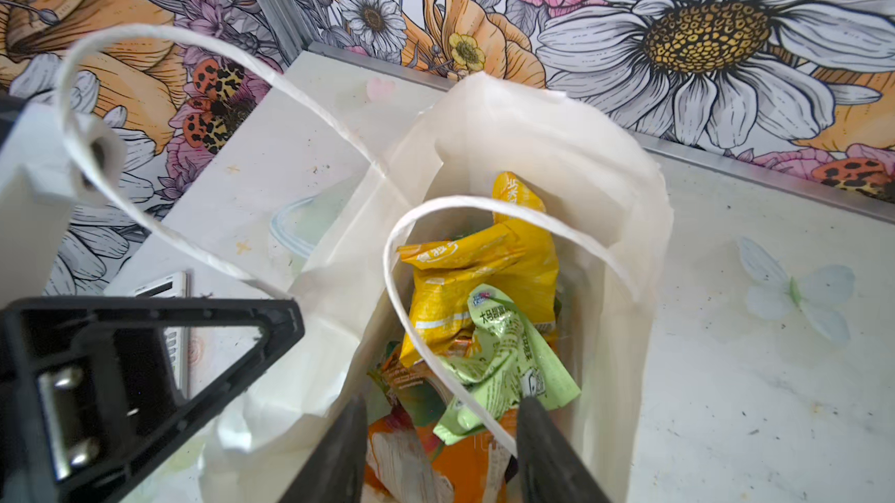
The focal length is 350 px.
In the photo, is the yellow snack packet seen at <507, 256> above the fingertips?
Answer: Yes.
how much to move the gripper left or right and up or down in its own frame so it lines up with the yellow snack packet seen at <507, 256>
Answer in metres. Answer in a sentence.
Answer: The in-plane displacement from the gripper axis to the yellow snack packet seen at <507, 256> amounts to 0.042 m right and 0.024 m down.
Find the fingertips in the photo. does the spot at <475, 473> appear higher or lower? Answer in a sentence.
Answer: In the photo, the spot at <475, 473> appears lower than the fingertips.
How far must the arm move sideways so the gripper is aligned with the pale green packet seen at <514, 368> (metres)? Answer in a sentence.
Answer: I need to move sideways to line up with the pale green packet seen at <514, 368>, and the move is 0.041 m right.
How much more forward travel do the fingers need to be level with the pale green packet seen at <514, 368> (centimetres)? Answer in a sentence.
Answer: The approach-axis offset between the TCP and the pale green packet seen at <514, 368> is 6.9 cm.
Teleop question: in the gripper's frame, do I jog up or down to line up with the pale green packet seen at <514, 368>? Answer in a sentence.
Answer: In the gripper frame, the vertical direction toward the pale green packet seen at <514, 368> is down.
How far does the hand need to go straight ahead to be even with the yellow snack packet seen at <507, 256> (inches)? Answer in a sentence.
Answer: The forward offset of the yellow snack packet seen at <507, 256> from the gripper's fingertips along the gripper's axis is 4.4 in.
